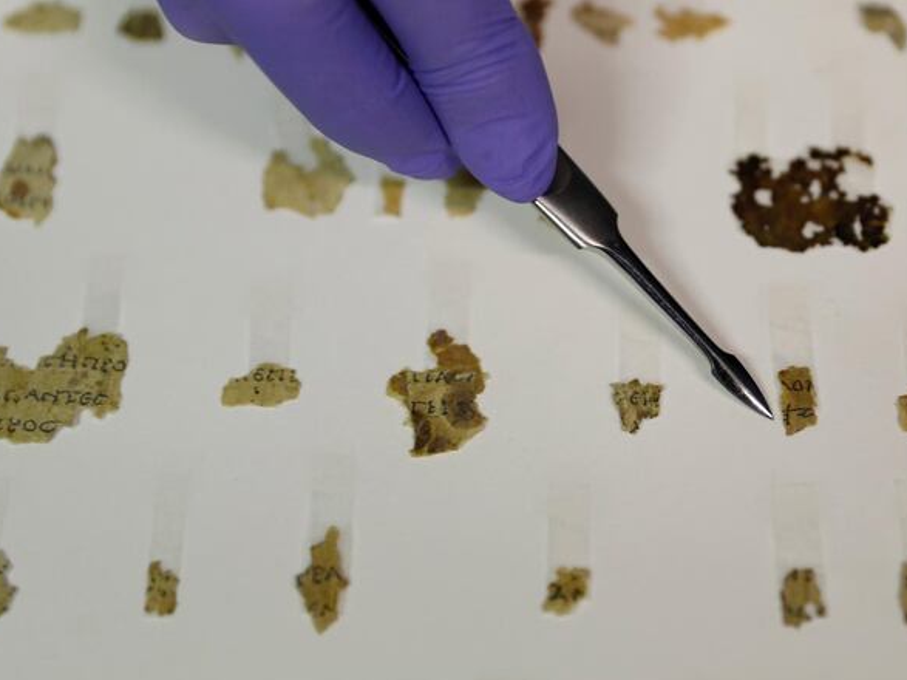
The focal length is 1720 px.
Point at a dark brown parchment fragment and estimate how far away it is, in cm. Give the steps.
Pixel: (807, 203)
Edge pixels: (734, 193), (887, 217)
Size in pixels = √((887 - 734)² + (217 - 193)²) = 155 px
Real size ≈ 2.8 cm
Depth = focal length · real size / size in pixels = 1720 · 2.8 / 155 = 31.1 cm
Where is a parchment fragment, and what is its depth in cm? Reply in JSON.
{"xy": [34, 388], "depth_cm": 30.4}
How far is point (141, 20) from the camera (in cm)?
33.1
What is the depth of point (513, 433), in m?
0.300
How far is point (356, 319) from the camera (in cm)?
30.8
